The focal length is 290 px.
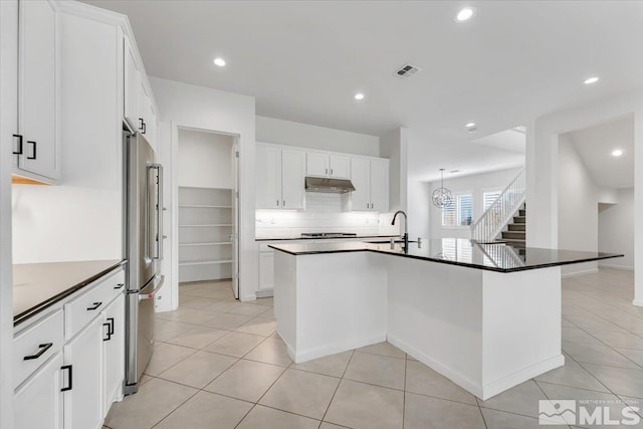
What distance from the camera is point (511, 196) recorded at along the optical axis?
800 centimetres

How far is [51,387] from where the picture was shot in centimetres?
105

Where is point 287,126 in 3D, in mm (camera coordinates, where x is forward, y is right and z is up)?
(5148, -603, 1584)

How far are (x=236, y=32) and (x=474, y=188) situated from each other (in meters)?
10.3

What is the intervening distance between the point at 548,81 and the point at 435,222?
29.0 ft

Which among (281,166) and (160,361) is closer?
(160,361)

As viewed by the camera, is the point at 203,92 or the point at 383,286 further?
the point at 203,92

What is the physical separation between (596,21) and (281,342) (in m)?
4.03

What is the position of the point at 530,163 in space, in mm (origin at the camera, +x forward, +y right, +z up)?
(4922, 3589, 878)

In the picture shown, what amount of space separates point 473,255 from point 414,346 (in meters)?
0.95

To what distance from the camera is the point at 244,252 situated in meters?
4.09

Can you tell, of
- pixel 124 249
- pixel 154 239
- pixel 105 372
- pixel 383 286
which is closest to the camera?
pixel 105 372

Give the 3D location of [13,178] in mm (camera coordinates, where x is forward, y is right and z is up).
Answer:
(1555, -1666, 196)

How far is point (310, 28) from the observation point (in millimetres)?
2645

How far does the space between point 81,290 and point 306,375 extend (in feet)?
5.14

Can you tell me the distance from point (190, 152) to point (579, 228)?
819cm

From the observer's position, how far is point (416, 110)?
4.57 metres

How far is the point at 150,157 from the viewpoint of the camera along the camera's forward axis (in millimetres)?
2320

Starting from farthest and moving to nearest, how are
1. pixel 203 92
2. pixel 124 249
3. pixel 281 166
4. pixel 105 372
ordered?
pixel 281 166
pixel 203 92
pixel 124 249
pixel 105 372

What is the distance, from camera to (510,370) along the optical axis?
1.98m

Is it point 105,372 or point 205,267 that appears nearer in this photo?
point 105,372

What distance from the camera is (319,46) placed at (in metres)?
2.92

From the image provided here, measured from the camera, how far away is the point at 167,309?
3.65 metres
